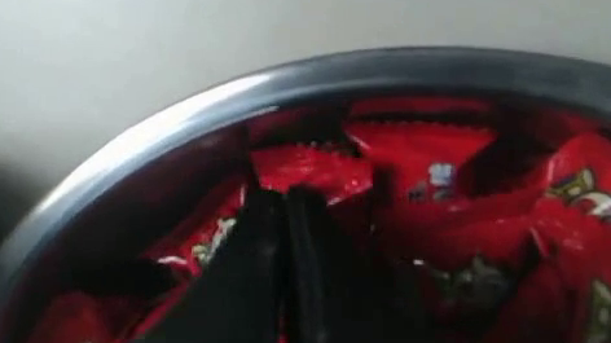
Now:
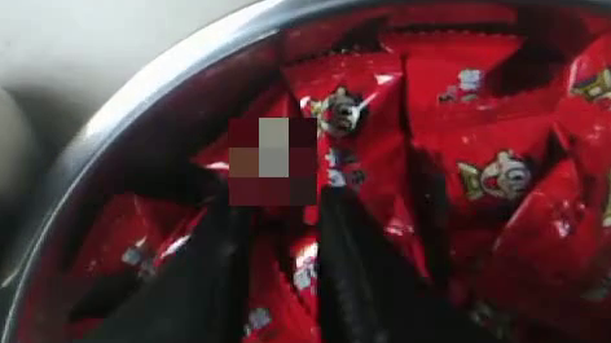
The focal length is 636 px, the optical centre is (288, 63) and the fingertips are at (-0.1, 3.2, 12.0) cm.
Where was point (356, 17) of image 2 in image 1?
[325, 105]
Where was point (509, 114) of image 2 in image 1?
[483, 216]
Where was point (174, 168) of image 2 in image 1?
[123, 264]
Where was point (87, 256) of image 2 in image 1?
out of view
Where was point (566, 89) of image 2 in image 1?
[543, 189]
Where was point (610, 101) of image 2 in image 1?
[591, 203]
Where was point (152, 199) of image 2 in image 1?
[100, 298]
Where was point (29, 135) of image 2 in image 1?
out of view
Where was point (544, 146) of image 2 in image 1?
[521, 252]
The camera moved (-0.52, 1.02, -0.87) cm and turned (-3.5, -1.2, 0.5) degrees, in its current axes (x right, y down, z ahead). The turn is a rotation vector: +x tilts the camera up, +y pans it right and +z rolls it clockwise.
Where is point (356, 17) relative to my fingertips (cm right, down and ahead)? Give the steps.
Match in image 1: (325, 105)
Lens distortion: small
Corrected for the turn = (325, 105) rotated by (3.5, 1.2, -0.5) degrees = (338, 66)
Parallax in y = 66 − 17 = 49 px
Pixels from centre = 66 − 63 = 3 px
Depth = (focal length × move down − pixels from centre × move ahead) ÷ parallax = (636 × 1.02 − 3 × (-0.87)) ÷ 49 = (648.72 − (-2.61)) ÷ 49 = 651.33 ÷ 49 = 13.3 cm
Right of the camera = (x − centre x) × depth ÷ focal length = (356 − 288) × 13.3 ÷ 636 = 1.4 cm
Down from the camera = (y − centre y) × depth ÷ focal length = (17 − 63) × 13.3 ÷ 636 = -1.0 cm
Offset = (right, down, depth) − fingertips = (1.4, -1.0, 13.3) − (-0.1, 3.2, 12.0) = (1.5, -4.2, 1.3) cm
Between the fingers? no
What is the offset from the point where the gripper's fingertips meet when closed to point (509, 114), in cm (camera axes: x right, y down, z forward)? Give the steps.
Match in image 1: (483, 216)
Lens distortion: small
Corrected for the turn = (483, 216) rotated by (3.5, 1.2, -0.5) degrees = (496, 175)
Parallax in y = 175 − 114 = 61 px
Pixels from centre = 175 − 63 = 112 px
Depth = (focal length × move down − pixels from centre × move ahead) ÷ parallax = (636 × 1.02 − 112 × (-0.87)) ÷ 61 = (648.72 − (-97.44)) ÷ 61 = 746.16 ÷ 61 = 12.2 cm
Right of the camera = (x − centre x) × depth ÷ focal length = (509 − 288) × 12.2 ÷ 636 = 4.2 cm
Down from the camera = (y − centre y) × depth ÷ focal length = (114 − 63) × 12.2 ÷ 636 = 1.0 cm
Offset = (right, down, depth) − fingertips = (4.2, 1.0, 12.2) − (-0.1, 3.2, 12.0) = (4.3, -2.2, 0.2) cm
Between the fingers? no
